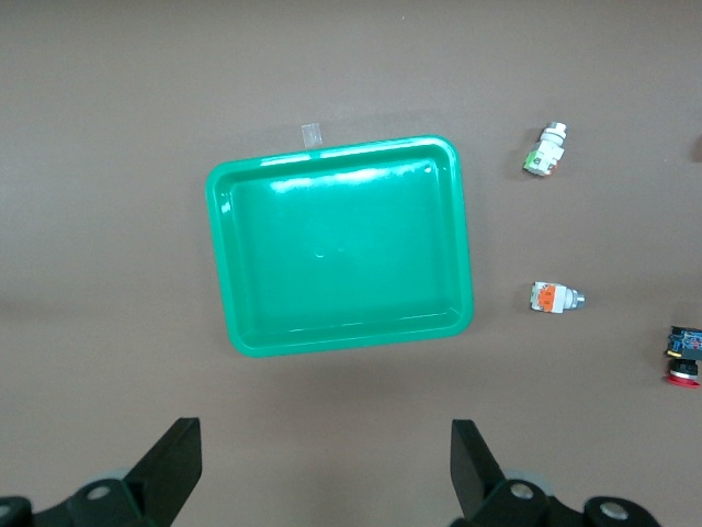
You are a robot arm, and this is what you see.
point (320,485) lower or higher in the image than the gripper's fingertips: lower
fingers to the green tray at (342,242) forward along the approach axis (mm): 430
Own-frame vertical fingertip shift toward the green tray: up
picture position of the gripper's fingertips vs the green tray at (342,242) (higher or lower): lower
